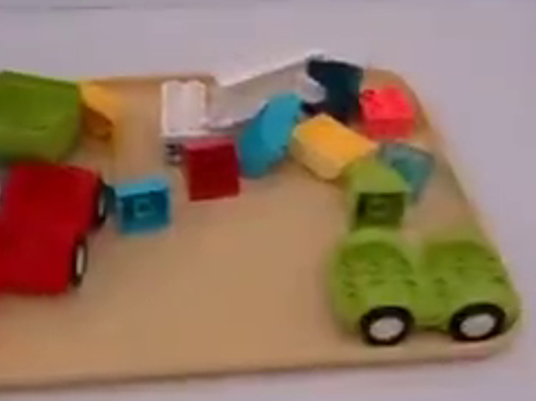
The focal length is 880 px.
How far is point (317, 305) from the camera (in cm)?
48.7
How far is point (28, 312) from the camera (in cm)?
48.2
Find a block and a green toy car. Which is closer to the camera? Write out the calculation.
Block: at (326, 146), depth: about 56.1 cm
Green toy car: at (391, 292), depth: about 45.8 cm
Comparison: 45.8 < 56.1
Closer to the camera: green toy car
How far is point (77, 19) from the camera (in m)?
0.75
